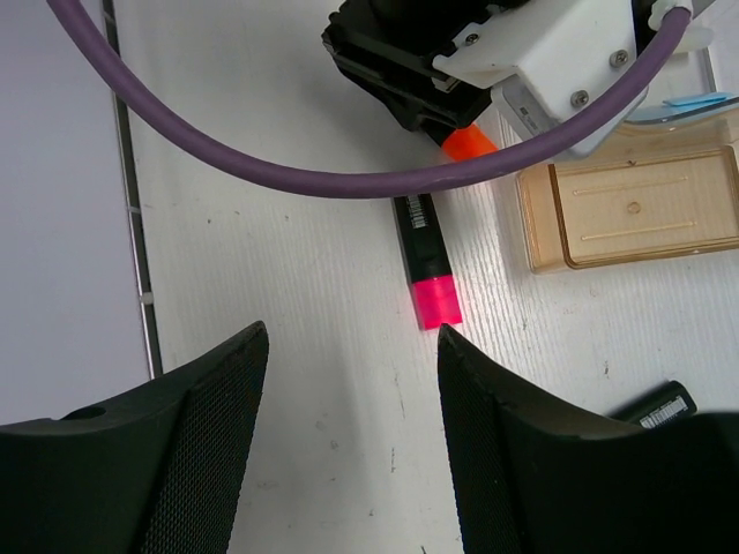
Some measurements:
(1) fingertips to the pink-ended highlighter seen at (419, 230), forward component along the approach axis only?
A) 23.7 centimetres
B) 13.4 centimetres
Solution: B) 13.4 centimetres
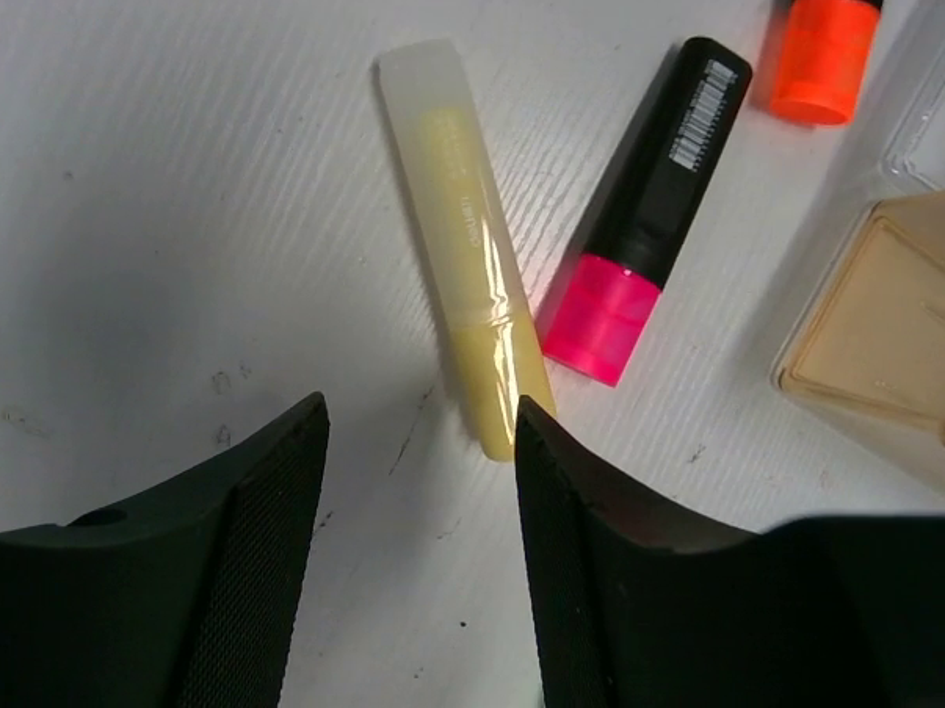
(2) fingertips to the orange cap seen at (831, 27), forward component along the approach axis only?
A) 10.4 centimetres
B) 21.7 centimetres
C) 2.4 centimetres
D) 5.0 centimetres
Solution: A) 10.4 centimetres
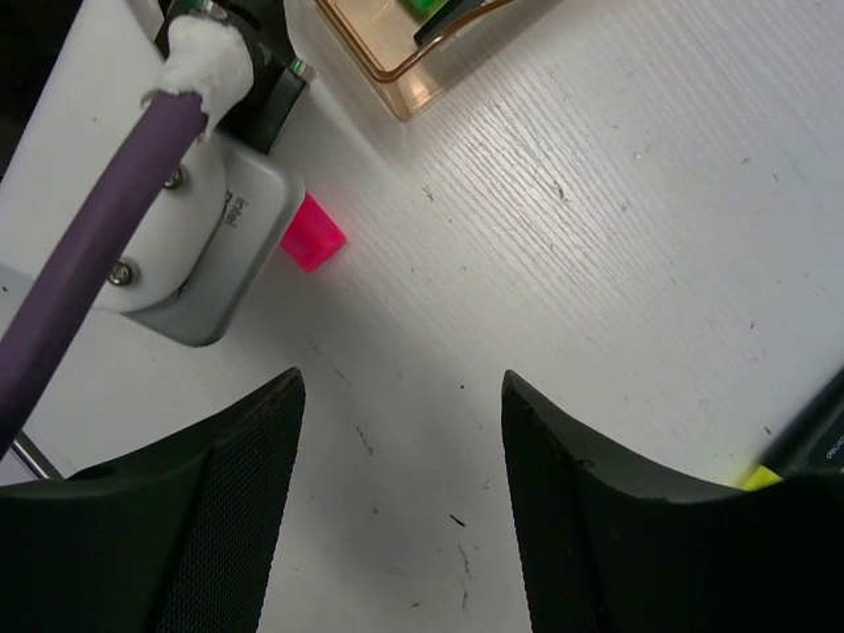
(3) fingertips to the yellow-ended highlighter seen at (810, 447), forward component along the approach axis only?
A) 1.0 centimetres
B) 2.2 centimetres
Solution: B) 2.2 centimetres
